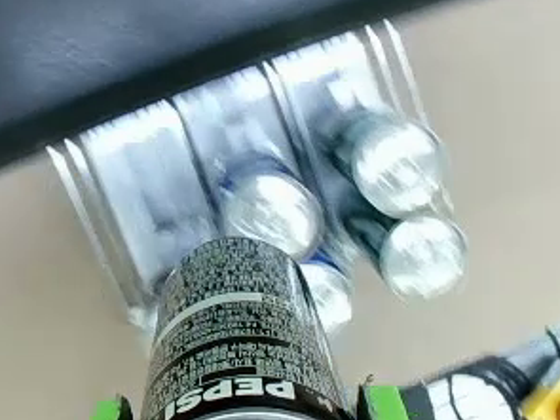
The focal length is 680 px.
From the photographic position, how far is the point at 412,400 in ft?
2.332

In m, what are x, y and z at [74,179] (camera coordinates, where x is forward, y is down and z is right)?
(0.493, -0.024, -0.152)

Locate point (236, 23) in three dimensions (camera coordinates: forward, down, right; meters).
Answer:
(0.451, -0.126, -0.028)

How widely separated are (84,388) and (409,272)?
29.5 cm

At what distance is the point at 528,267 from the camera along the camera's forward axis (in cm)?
55.3

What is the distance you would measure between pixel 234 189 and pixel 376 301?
0.215 meters

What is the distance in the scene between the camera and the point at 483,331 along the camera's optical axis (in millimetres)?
561

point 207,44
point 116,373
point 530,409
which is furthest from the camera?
point 530,409

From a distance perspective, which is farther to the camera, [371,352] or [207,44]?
[371,352]

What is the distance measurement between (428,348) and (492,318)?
62 mm

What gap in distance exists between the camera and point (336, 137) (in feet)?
1.548

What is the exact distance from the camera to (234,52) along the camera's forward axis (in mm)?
454

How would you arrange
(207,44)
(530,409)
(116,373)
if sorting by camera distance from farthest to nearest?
(530,409) → (116,373) → (207,44)

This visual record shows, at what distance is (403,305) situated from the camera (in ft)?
1.793

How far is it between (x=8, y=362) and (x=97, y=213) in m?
0.148

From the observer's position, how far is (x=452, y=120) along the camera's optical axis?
51.8 centimetres

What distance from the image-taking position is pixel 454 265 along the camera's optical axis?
0.389 meters

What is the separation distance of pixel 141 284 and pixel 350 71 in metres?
0.225

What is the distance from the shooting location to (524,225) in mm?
545

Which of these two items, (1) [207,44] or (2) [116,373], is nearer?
(1) [207,44]

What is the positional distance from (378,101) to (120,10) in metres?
0.198

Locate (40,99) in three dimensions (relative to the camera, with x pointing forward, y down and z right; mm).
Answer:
(439, -76, -160)

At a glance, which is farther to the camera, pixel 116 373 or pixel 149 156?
pixel 116 373
